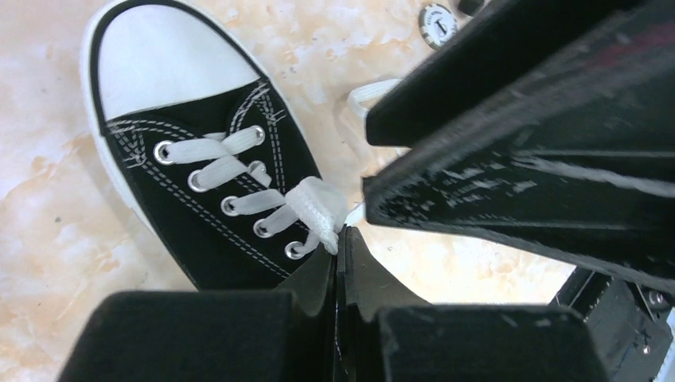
Question: From the camera's view, to catch the poker chip seen at (437, 19) before it topples sideways into the shoe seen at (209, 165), put the support on its right or left side?
Answer: left

Question: Suppose the wrist-camera picture is spun 180 degrees. Of the shoe or the poker chip seen at (437, 19), which ends up closer to the image's bottom?
Answer: the poker chip

Question: Suppose the poker chip seen at (437, 19) and the shoe swapped spots. In the image, which side of the shoe would the poker chip seen at (437, 19) then be on: left or right?
Answer: left

Question: Which of the poker chip seen at (437, 19) or the shoe has the larger y coordinate if y increases upward in the image?
Answer: the poker chip

Question: Does the poker chip seen at (437, 19) miss out on being the more distant of it and the shoe from the lens?
Answer: no

